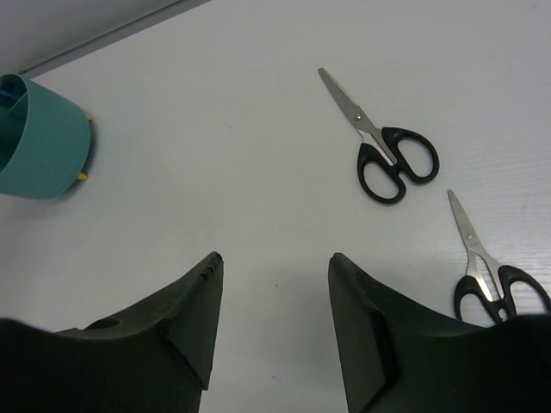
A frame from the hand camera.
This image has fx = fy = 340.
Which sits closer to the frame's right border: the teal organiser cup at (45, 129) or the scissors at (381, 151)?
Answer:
The scissors.
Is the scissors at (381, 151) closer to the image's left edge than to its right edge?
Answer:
No.
